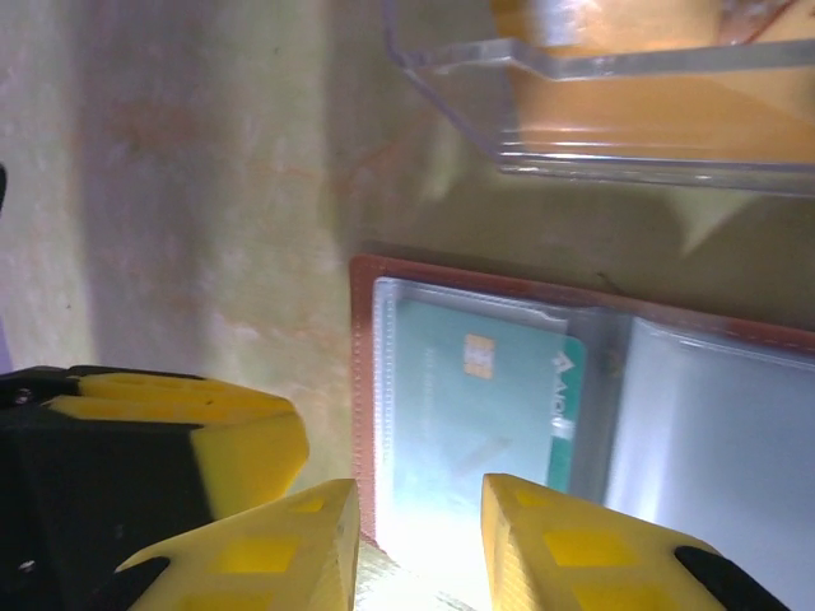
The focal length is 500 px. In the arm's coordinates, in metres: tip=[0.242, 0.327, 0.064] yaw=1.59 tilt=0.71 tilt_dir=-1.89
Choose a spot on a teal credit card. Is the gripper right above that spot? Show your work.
Teal credit card: at (485, 387)
Going straight down, the gripper lands at: (518, 425)
Offset right in the picture: about -0.009 m
Offset up in the picture: about 0.008 m
Picture right, in the arm's axes = (cos(yaw), sin(yaw)) = (cos(1.59), sin(1.59)) = (-0.019, 1.000)
Picture up, in the arm's axes = (-sin(yaw), cos(yaw)) = (-1.000, -0.019)
Move = offset right * picture right + offset up * picture up = -0.009 * (-0.019, 1.000) + 0.008 * (-1.000, -0.019) = (-0.008, -0.009) m
Goal = tip + move = (0.242, 0.327) + (-0.008, -0.009) = (0.234, 0.318) m
Distance to move = sqrt((-0.008)^2 + (-0.009)^2) = 0.012 m
Lined up (within 0.02 m)? 0.012 < 0.02, so yes
